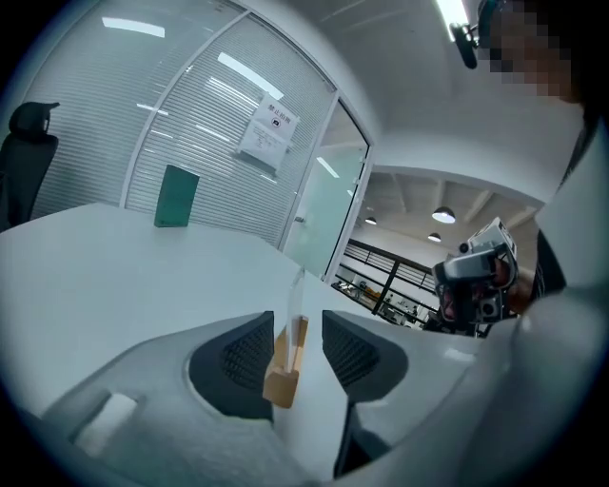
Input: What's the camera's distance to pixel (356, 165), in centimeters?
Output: 184.8
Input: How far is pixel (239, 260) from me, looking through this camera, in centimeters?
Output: 48.4
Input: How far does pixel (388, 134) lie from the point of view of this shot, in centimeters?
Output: 178.1
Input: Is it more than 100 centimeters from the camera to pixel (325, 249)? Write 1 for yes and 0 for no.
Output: 1
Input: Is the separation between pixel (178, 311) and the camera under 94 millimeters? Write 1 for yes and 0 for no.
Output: 0
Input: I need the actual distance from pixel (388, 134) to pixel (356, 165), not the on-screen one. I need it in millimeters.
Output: 871
